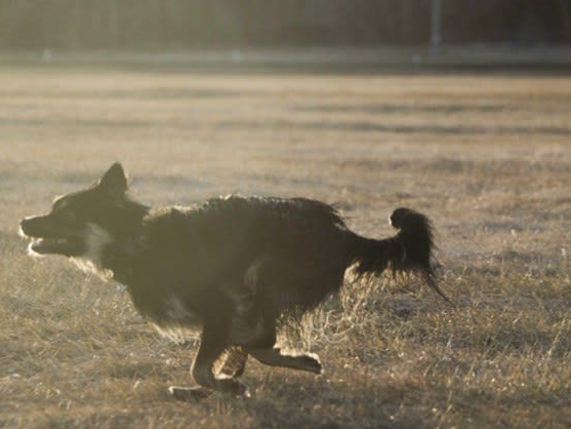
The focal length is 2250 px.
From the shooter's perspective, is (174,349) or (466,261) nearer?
(174,349)

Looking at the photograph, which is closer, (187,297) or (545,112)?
(187,297)

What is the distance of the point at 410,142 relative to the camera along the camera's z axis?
42.6 m

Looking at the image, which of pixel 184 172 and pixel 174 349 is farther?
pixel 184 172

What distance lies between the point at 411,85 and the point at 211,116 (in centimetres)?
2260

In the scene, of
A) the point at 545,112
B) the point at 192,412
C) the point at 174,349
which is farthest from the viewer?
the point at 545,112

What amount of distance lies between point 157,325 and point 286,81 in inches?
2633

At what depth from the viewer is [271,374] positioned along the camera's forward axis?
13.3m

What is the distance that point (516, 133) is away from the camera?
151ft

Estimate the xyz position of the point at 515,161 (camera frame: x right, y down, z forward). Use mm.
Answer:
(3617, -832, 35421)

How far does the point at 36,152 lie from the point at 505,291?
20.1m

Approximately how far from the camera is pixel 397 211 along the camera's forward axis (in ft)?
41.9

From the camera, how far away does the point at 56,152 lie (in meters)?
36.7

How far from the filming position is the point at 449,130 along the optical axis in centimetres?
4756

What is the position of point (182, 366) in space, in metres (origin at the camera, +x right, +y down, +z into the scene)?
(-0.63, 0.94, 13.89)

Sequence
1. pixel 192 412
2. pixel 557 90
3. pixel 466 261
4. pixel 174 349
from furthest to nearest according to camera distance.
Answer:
pixel 557 90 > pixel 466 261 > pixel 174 349 > pixel 192 412

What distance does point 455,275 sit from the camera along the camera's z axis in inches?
729

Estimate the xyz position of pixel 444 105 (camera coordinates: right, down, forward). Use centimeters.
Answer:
(428, -294, 6064)

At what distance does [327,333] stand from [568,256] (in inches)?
195

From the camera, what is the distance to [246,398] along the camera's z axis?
12359 mm

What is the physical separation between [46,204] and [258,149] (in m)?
14.3

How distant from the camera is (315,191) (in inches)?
1119

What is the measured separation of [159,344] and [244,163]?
19203 millimetres
